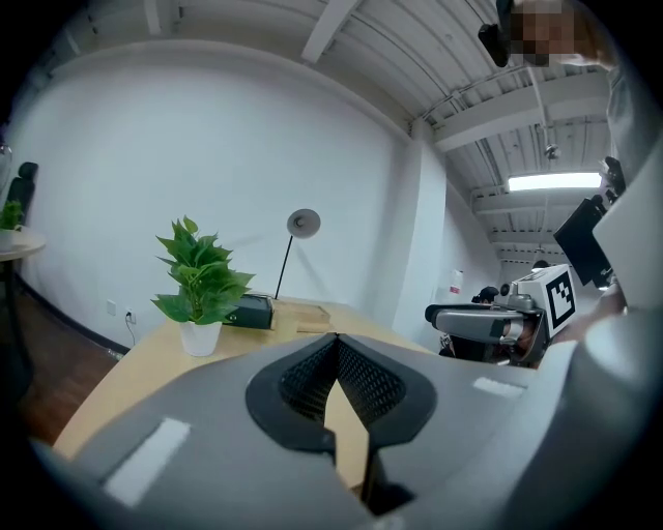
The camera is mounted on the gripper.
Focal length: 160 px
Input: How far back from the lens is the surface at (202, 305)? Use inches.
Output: 10.8 in
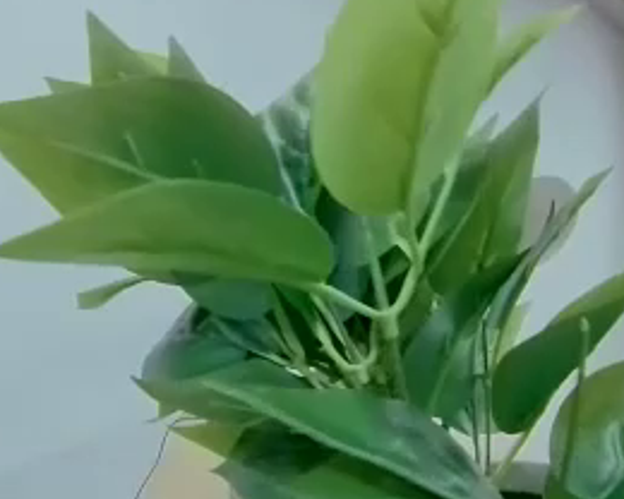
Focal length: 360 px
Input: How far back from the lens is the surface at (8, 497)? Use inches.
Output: 21.5 in
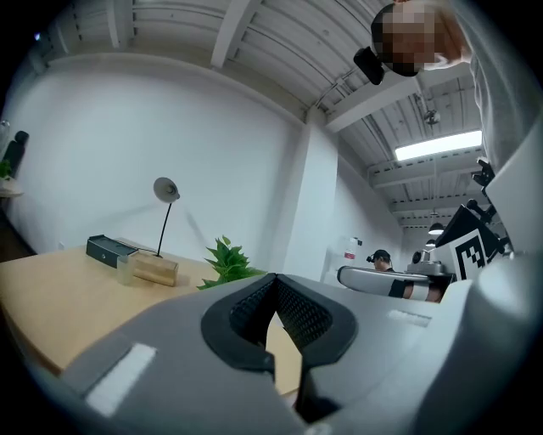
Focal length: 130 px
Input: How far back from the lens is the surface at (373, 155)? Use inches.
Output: 75.3 in
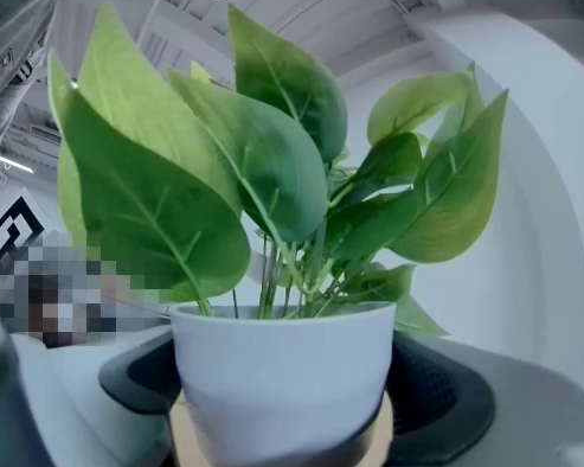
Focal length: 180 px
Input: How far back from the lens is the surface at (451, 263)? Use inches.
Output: 19.7 in
